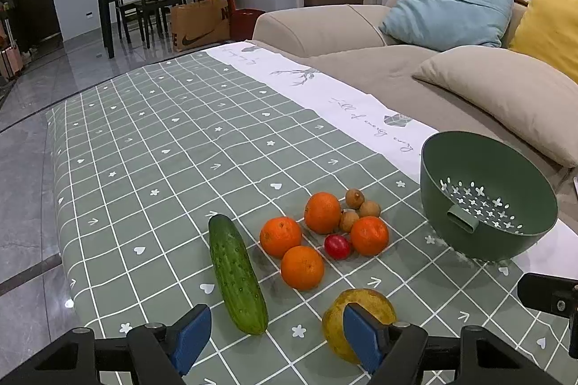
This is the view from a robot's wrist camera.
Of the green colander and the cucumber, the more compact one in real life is the cucumber.
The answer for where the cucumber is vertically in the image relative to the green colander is down.
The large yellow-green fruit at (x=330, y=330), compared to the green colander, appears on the left side in the image.
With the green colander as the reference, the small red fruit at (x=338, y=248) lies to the left in the picture.
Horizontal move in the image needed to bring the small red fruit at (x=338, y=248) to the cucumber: left.
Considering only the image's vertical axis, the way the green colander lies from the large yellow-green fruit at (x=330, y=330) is up.
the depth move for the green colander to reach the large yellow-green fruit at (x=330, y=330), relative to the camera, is closer
